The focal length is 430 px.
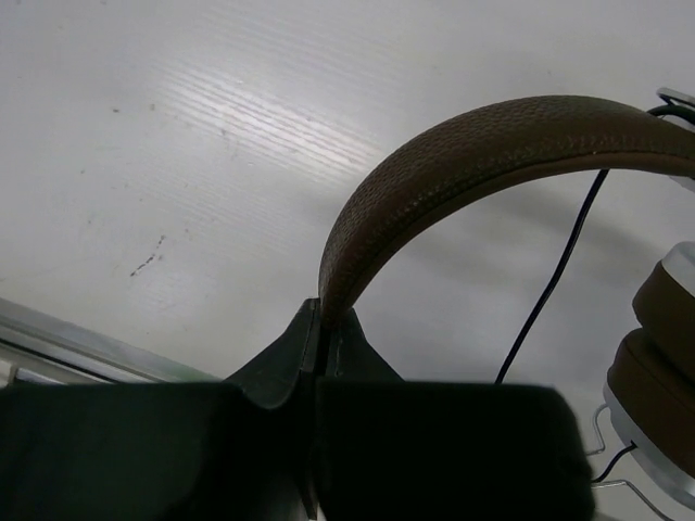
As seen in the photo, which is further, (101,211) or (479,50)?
(101,211)

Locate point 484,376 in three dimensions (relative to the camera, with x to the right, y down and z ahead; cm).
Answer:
(10.2, 8.3, 31.7)

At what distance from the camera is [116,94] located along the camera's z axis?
287mm

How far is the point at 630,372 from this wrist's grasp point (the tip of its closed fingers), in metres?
0.126

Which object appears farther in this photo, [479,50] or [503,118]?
[479,50]

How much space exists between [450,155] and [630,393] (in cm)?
13.8

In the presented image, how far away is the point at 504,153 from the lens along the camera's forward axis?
0.095 meters

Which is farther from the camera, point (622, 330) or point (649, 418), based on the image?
point (622, 330)

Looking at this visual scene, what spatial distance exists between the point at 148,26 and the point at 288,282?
194 millimetres

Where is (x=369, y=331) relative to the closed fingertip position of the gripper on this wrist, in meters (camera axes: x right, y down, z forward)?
(0.022, 0.032, 0.163)

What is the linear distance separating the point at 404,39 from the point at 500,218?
0.444 feet

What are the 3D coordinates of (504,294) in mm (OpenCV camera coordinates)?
(112, 22, 305)

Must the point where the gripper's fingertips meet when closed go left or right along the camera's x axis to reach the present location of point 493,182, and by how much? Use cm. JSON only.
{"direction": "right", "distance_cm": 3.9}

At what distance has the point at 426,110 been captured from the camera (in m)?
0.284

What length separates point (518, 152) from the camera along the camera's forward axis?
0.311 ft

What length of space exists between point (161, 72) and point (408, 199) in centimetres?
25.6

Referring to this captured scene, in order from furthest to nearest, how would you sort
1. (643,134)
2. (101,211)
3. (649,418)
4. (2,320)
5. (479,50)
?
(2,320) → (101,211) → (479,50) → (649,418) → (643,134)

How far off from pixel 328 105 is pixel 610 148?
22.0 centimetres

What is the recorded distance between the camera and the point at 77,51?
282 millimetres

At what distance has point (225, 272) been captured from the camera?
1.008ft

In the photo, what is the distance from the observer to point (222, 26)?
0.278 metres

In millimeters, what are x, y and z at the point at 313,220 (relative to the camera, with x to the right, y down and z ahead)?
(-24, -30, 299)

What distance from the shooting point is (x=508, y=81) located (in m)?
0.280

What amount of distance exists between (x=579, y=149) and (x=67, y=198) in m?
0.325

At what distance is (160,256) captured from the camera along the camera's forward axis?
1.005 ft

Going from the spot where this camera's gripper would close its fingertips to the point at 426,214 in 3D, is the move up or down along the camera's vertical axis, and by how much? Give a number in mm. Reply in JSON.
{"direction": "up", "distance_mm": 28}

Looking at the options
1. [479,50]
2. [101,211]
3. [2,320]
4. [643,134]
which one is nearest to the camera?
[643,134]
